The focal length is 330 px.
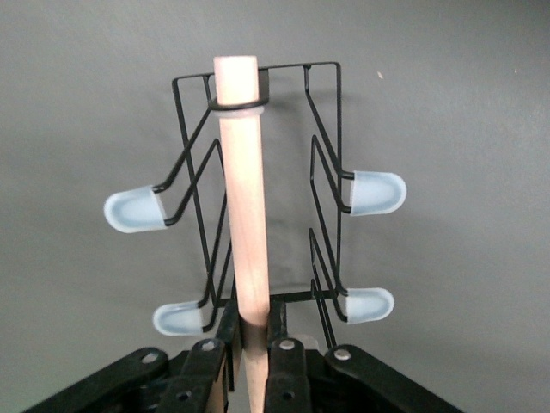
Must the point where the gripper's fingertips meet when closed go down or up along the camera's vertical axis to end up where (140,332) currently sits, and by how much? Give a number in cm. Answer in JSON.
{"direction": "down", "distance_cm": 8.5}

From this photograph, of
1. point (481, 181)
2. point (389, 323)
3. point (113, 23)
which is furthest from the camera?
point (389, 323)

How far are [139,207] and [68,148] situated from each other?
26.7 cm

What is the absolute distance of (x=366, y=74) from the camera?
1.046ft

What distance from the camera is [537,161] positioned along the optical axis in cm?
33.8

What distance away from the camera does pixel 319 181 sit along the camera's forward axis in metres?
0.35

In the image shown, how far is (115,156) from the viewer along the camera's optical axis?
34.3 centimetres

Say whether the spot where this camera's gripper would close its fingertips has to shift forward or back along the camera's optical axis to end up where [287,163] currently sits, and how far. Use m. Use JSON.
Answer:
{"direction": "forward", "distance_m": 0.178}

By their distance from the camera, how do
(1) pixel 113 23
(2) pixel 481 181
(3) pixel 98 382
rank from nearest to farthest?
1. (3) pixel 98 382
2. (1) pixel 113 23
3. (2) pixel 481 181

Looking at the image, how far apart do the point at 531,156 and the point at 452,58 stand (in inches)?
5.14

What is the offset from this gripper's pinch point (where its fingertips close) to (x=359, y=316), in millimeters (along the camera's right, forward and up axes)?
(52, 3, 9)

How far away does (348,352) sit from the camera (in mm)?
111

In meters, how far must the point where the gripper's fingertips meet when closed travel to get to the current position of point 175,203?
0.23

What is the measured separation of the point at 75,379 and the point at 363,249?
1.288 feet

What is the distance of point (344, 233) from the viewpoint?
1.184 ft

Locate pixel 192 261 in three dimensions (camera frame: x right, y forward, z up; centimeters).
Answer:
(-9.6, 37.3, -5.8)

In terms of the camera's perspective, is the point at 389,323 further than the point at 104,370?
Yes

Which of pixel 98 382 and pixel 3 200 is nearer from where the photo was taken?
pixel 98 382

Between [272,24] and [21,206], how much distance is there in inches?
12.76

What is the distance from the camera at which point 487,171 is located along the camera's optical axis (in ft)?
1.12

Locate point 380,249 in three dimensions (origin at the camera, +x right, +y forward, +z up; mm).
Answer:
(113, 365, -43)

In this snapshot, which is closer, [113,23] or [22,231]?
[113,23]

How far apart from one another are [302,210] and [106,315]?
264 millimetres

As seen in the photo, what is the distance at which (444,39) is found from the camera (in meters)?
0.31

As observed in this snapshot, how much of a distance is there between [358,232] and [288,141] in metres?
0.12

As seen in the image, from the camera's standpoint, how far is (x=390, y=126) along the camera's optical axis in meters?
0.33

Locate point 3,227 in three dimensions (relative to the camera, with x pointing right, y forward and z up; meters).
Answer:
(-0.302, 0.364, -0.019)
